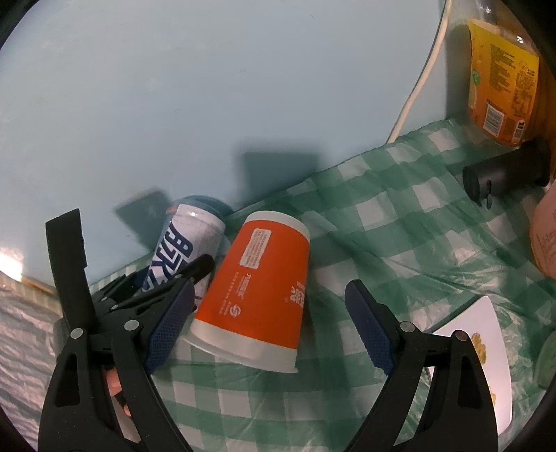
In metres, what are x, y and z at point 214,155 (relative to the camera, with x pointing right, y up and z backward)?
(-0.054, 0.069, -0.198)

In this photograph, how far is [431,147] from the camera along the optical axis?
170 millimetres

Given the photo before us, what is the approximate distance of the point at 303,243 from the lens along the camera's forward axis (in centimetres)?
16.5

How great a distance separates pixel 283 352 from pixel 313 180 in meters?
0.175

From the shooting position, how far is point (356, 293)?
97 mm

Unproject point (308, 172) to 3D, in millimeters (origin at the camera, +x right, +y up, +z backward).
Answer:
(43, 61, -234)

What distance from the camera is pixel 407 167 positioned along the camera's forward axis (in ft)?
0.582

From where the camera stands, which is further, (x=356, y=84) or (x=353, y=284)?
(x=356, y=84)

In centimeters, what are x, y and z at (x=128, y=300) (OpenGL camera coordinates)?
(-11.3, -6.0, -13.7)

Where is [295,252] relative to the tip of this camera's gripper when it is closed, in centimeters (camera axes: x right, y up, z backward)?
(1.8, 1.8, -2.5)

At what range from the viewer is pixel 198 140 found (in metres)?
0.180

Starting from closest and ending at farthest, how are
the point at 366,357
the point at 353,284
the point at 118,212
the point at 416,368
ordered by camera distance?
the point at 416,368 < the point at 353,284 < the point at 366,357 < the point at 118,212

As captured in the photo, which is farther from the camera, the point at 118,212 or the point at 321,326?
the point at 118,212

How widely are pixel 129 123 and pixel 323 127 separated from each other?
0.596ft

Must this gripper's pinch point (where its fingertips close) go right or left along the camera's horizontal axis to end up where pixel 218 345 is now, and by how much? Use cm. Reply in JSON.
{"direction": "left", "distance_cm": 2.9}

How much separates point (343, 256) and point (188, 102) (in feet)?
0.611

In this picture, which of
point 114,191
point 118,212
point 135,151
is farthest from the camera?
point 118,212

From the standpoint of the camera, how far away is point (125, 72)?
0.349 feet

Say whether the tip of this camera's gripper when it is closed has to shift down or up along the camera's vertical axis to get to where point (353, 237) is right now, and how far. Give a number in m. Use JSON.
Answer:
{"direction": "up", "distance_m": 0.026}

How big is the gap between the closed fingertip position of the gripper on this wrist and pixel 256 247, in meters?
0.029

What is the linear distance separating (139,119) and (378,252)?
0.236 m

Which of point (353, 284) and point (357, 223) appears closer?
point (353, 284)

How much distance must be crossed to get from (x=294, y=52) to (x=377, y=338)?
18.8cm

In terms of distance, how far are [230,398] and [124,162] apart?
0.259 m

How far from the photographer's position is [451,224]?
0.134m

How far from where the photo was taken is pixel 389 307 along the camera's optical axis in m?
0.138

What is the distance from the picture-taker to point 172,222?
7.71 inches
